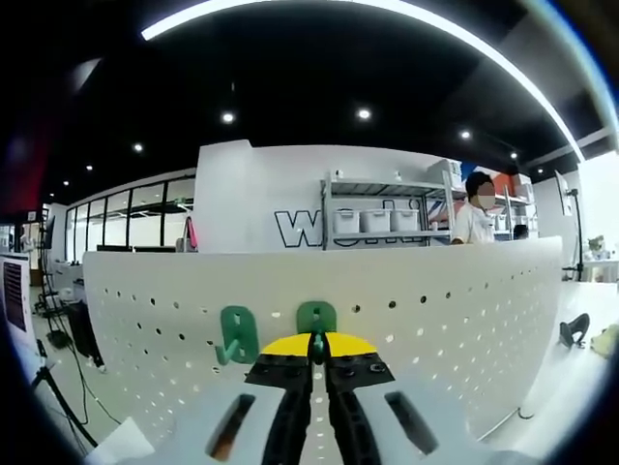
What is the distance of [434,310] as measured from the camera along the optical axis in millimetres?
129

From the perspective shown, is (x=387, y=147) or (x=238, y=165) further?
(x=387, y=147)

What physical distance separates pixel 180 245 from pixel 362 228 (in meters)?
2.095

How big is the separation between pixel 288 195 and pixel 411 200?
1.733 m

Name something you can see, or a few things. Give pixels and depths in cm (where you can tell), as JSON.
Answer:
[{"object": "person", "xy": [477, 218]}, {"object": "white perforated mounting plate", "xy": [455, 310], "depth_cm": 13.0}, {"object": "green hook", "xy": [316, 318], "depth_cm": 12.3}]

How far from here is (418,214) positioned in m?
2.684

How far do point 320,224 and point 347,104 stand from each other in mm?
1607

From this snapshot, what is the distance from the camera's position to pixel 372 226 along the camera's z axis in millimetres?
2036

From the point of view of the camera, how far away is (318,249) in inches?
100.01

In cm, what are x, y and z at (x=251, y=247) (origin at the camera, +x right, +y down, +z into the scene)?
(-78.4, 12.4, 247.1)

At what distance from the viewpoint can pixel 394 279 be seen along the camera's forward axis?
0.128 meters

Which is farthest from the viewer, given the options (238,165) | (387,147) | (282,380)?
(387,147)

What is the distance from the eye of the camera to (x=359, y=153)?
268.3 centimetres

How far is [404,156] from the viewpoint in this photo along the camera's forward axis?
274.5cm

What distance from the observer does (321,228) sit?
2567mm

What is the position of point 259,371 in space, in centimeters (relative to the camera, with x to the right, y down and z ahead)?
(-2.2, 5.3, 6.7)

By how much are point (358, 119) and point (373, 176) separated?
0.832 m

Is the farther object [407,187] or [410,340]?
[407,187]
